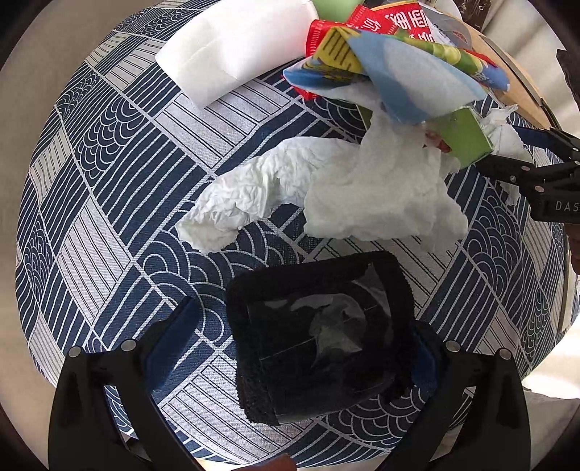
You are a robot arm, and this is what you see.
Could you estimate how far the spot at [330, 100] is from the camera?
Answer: It's roughly 132 millimetres from the lens.
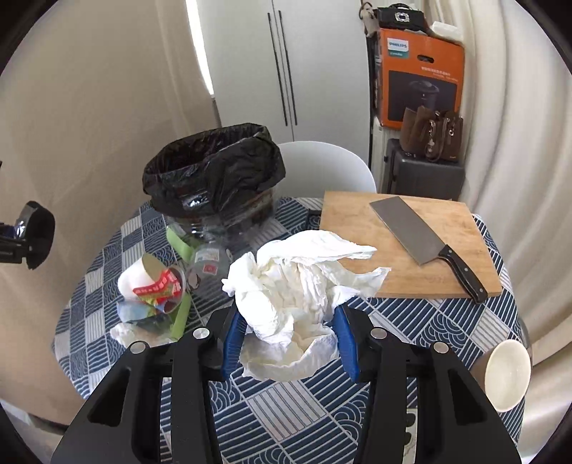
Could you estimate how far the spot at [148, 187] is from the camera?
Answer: It's roughly 303 millimetres from the lens.
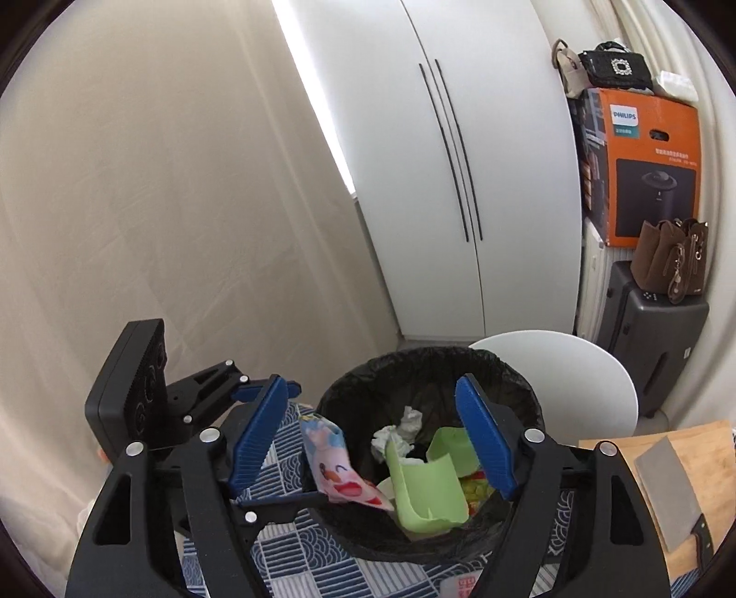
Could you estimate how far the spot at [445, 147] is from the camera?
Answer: It's roughly 964 millimetres from the lens.
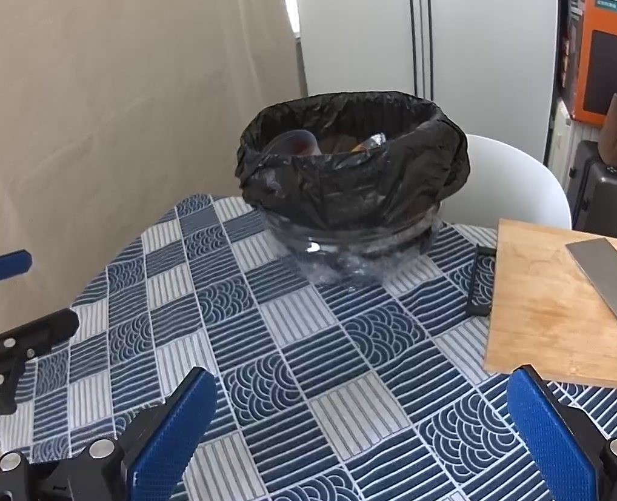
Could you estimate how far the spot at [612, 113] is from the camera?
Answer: It's roughly 713 millimetres from the lens.
